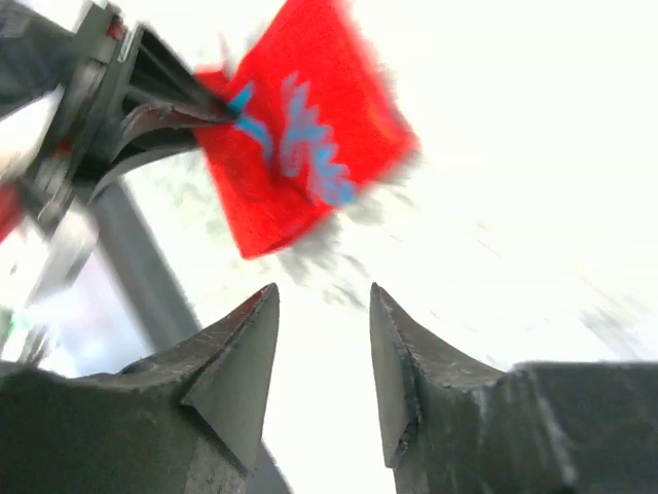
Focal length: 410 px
(1) how far is the red towel at (321,129) away from the gripper tips
Reply in plain English.
Solution: My estimate: 145 millimeters.
